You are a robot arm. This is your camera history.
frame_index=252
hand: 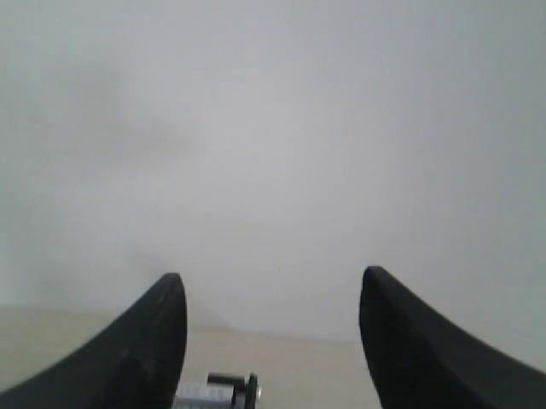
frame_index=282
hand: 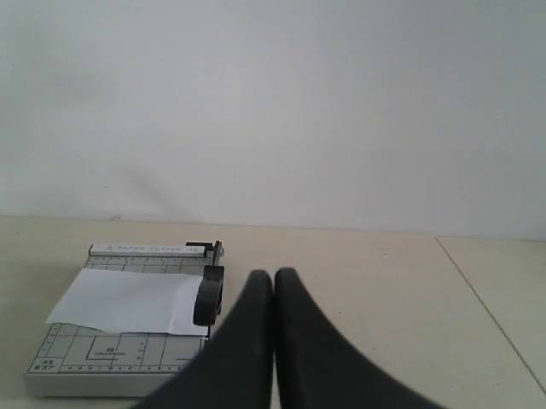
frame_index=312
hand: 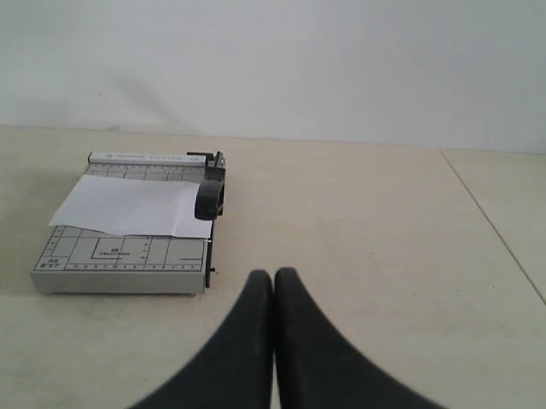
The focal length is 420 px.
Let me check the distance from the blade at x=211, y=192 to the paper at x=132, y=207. Just about 229 millimeters.
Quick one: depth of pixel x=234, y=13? 617 millimeters.
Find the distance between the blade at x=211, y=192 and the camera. Somewhere near 333 millimeters.
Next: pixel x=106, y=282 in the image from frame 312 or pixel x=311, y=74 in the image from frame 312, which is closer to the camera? Pixel x=106, y=282 in the image from frame 312, it seems.
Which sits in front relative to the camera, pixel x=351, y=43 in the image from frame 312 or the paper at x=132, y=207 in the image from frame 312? The paper at x=132, y=207 in the image from frame 312, by the look of it.
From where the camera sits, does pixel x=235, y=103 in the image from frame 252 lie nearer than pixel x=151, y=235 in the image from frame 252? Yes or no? Yes
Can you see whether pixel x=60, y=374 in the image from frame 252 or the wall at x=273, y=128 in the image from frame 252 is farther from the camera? The wall at x=273, y=128 in the image from frame 252 is further.
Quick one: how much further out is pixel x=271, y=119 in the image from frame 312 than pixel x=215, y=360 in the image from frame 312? Pixel x=271, y=119 in the image from frame 312 sits 659 millimeters further back.
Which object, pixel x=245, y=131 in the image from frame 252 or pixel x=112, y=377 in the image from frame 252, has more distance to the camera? Pixel x=245, y=131 in the image from frame 252 is the more distant one.
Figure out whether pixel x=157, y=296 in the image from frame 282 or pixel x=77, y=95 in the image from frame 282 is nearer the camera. Pixel x=157, y=296 in the image from frame 282 sits closer.
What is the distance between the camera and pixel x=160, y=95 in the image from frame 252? 463 millimeters or so.
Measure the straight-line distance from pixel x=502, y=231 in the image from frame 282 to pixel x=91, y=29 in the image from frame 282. Estimated: 779 millimeters.
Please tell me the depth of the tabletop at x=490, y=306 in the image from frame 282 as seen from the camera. Roughly 623 millimeters.
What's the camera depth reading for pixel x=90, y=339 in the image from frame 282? Pixel x=90, y=339 in the image from frame 282 sits about 470 millimeters away.
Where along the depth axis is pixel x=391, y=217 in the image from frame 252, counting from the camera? It's about 504 millimeters away.
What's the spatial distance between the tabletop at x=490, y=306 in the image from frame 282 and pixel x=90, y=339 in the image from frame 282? Somewhere around 545 millimeters.
